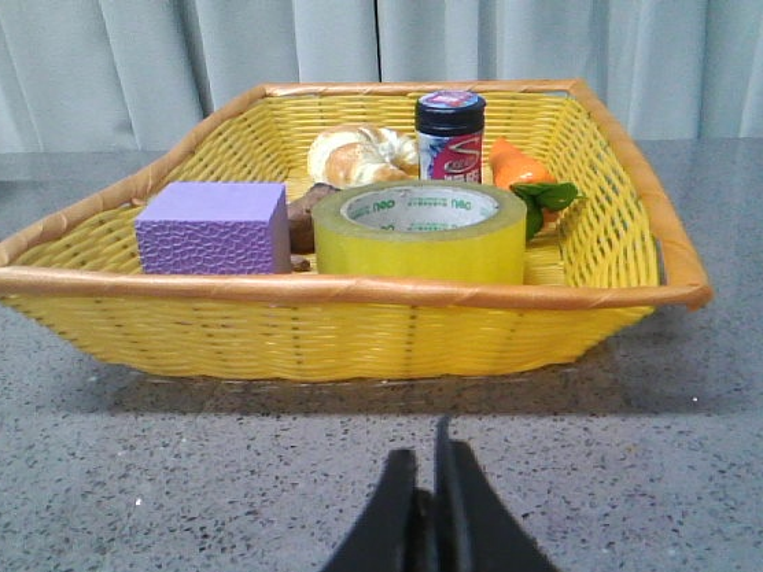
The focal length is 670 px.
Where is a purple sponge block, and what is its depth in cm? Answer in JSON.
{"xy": [213, 228], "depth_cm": 30.8}
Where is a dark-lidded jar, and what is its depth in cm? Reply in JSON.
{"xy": [449, 137], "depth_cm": 45.3}
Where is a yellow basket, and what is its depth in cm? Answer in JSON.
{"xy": [328, 323], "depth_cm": 26.5}
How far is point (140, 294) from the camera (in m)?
0.255
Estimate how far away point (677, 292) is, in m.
0.241
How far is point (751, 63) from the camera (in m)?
0.681
